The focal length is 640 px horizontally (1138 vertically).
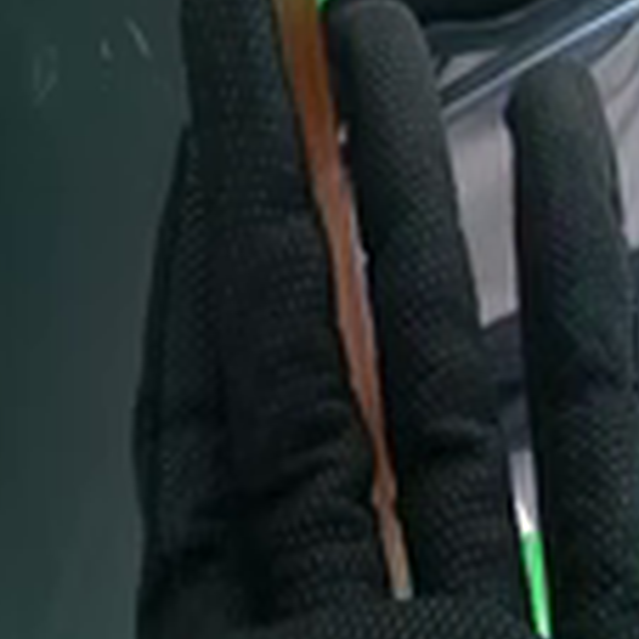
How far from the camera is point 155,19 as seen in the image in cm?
30.3

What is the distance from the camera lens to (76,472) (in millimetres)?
221

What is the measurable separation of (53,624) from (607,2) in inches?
17.60

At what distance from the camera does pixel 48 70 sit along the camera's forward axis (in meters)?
0.237

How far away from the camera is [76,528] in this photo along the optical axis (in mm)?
217

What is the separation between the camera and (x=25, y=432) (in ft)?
0.675

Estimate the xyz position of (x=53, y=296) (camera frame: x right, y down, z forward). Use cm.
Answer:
(-8.6, -0.4, 22.4)

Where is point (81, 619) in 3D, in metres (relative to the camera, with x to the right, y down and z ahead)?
(-0.074, 0.053, 0.214)

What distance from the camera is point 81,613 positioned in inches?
8.43

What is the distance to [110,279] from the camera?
25.0 cm

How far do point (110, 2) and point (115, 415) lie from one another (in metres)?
0.099

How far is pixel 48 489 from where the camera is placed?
0.688 feet

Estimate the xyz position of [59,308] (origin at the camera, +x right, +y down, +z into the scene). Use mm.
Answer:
(-84, -2, 225)

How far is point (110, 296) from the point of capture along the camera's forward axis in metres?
0.248
